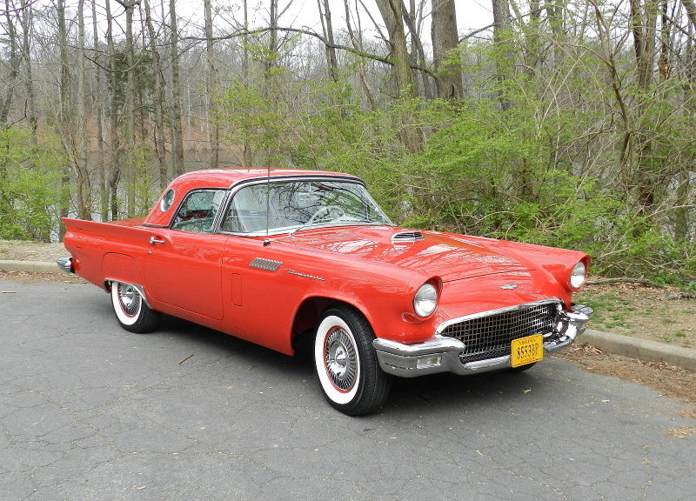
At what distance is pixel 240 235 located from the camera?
4.78 metres

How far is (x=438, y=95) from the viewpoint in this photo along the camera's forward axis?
43.0 feet

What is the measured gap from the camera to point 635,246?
728cm

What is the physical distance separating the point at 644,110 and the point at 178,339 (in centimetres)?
642

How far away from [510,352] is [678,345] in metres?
1.94

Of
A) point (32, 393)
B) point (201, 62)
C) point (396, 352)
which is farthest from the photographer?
point (201, 62)

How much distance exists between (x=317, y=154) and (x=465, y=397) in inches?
309

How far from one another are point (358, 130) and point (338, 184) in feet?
18.4

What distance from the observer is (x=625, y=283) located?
283 inches

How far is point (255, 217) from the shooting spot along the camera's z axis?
16.0 feet

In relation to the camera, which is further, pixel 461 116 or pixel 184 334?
pixel 461 116

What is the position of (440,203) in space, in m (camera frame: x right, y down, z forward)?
(1.31, -0.66, 9.06)

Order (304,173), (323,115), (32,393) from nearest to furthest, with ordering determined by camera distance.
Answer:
(32,393)
(304,173)
(323,115)

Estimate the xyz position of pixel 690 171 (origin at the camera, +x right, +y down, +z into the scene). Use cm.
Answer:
(442, -102, 830)

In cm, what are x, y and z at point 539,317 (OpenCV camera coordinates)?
(124, 43, 414)

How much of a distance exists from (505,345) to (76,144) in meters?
14.2

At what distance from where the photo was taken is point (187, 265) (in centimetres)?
504

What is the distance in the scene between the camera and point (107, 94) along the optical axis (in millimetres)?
38219

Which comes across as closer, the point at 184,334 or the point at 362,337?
the point at 362,337

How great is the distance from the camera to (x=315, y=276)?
4.00m

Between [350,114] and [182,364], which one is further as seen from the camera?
[350,114]

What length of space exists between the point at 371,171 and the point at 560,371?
523 centimetres

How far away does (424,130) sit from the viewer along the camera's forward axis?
983 cm
